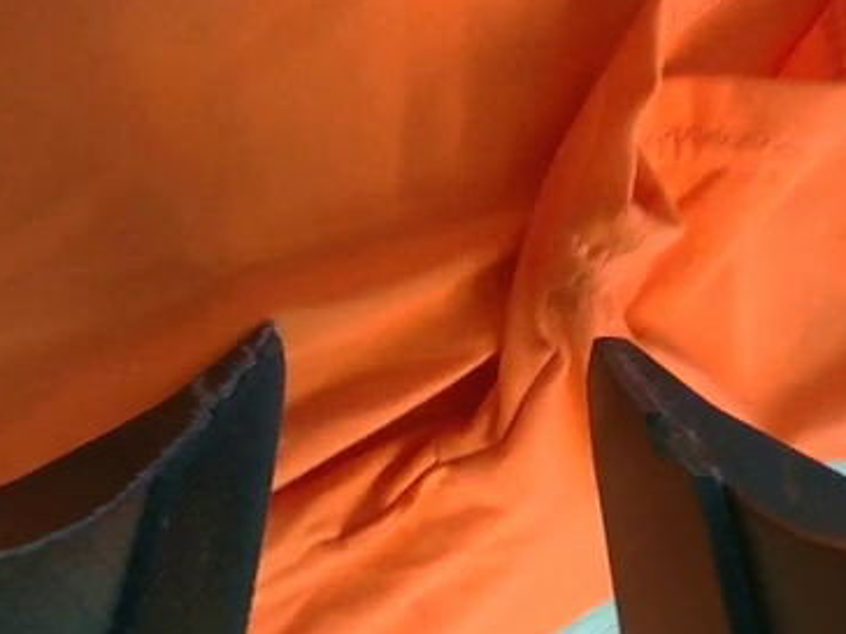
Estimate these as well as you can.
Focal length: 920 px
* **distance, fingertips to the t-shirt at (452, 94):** 4 cm
